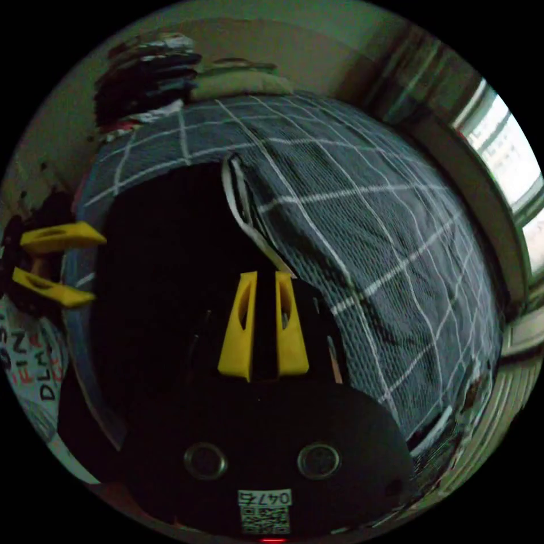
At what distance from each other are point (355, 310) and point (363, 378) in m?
0.120

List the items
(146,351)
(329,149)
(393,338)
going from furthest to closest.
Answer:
(329,149) → (393,338) → (146,351)

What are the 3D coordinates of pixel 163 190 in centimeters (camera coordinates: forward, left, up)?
(24.9, 21.1, 15.9)

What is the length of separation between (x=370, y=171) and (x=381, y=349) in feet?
1.602

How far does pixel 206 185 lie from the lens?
264 mm

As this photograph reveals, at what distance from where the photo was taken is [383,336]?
234 mm

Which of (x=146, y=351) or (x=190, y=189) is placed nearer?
(x=146, y=351)

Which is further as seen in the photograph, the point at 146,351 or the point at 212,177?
the point at 212,177

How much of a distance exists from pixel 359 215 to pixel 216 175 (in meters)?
0.308

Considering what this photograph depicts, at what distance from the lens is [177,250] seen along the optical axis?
0.221 meters

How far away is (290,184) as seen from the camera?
0.984ft

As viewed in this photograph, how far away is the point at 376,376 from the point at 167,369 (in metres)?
0.330

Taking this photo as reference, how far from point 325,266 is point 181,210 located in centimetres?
26.1

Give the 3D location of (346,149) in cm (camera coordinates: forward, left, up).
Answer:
(40.9, -24.4, 40.9)

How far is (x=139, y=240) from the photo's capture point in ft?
0.700

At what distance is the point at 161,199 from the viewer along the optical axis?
9.54 inches

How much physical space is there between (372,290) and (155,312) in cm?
35.4

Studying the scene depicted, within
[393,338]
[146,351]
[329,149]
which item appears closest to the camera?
[146,351]

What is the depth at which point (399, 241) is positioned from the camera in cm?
31.3

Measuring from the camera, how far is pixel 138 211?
227 millimetres

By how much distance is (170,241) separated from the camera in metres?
0.222

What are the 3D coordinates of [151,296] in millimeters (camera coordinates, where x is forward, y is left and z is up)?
(194, 174, -34)

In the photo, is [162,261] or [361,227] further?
[361,227]
